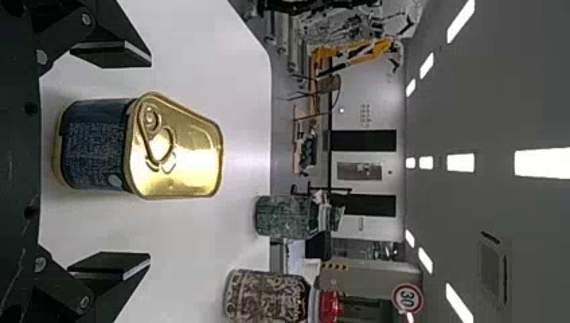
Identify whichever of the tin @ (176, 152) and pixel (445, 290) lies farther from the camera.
That would be pixel (445, 290).

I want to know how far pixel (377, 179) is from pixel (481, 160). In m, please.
Estimated: 4.34m.

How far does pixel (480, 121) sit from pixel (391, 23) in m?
I get 1.89m.

